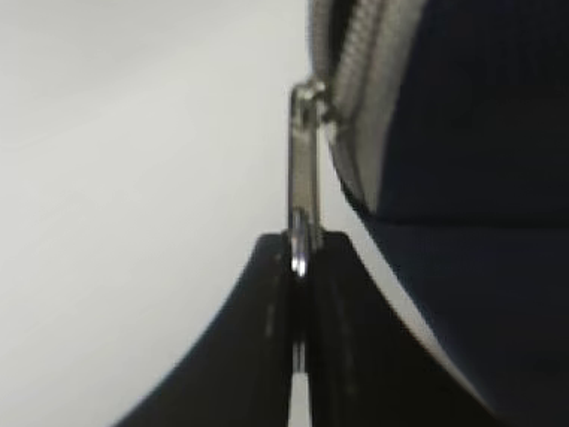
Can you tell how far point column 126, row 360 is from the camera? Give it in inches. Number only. 9.3
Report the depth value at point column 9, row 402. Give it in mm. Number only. 238
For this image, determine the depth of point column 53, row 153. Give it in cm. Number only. 28.3
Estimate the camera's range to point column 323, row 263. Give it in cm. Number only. 10.4
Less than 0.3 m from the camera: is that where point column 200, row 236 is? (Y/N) Y.
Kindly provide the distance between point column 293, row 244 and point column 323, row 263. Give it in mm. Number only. 10
